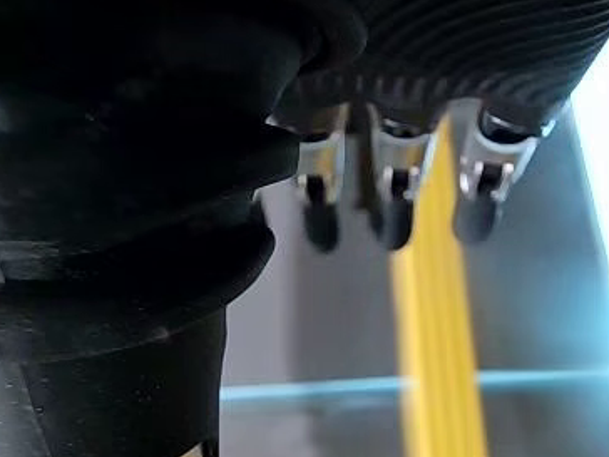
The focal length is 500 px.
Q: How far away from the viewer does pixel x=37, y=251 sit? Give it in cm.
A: 5.8 centimeters
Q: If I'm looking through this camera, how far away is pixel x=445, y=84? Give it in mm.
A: 94 millimeters
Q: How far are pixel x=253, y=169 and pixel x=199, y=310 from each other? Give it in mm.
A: 20 millimeters
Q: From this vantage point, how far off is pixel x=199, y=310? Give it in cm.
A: 6.7 centimeters
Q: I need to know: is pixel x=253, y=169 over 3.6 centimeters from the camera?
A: yes
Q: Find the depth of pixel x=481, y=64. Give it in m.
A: 0.091 meters
